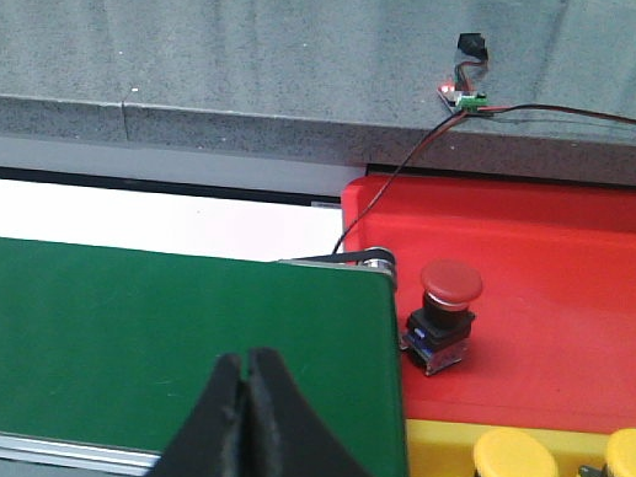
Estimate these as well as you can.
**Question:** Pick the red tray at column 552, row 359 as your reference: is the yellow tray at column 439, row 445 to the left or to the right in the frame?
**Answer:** Left

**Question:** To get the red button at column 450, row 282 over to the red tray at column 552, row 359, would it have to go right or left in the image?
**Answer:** Right

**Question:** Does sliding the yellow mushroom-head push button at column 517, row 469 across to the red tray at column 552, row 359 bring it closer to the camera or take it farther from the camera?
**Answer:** Farther

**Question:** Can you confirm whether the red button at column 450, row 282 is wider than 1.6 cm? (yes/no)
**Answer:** Yes

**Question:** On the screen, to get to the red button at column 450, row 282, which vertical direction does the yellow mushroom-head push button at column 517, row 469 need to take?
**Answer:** Up

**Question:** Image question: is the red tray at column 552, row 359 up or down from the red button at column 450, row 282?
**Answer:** Down

